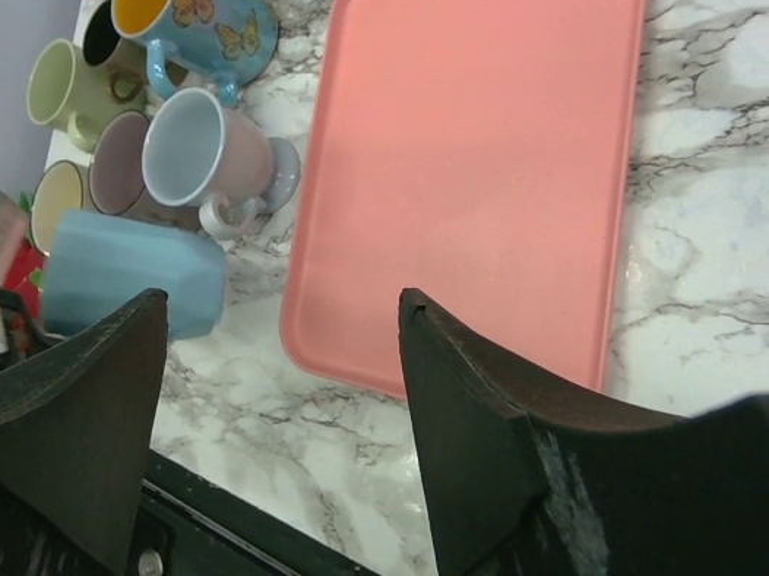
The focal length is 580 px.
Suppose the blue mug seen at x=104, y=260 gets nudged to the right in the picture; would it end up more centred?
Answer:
Yes.
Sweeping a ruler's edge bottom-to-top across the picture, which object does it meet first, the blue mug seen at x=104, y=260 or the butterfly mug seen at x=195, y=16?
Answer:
The blue mug.
